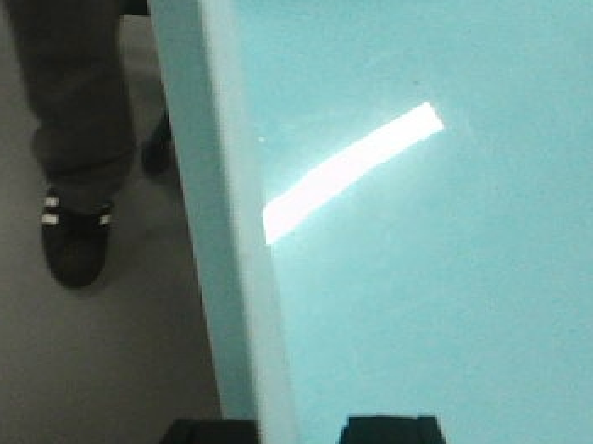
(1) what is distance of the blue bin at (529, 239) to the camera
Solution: roughly 0.220 meters
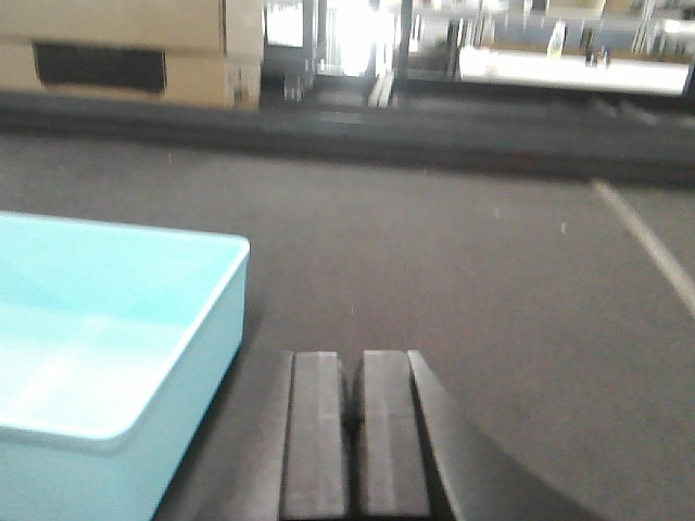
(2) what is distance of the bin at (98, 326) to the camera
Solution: roughly 0.516 meters
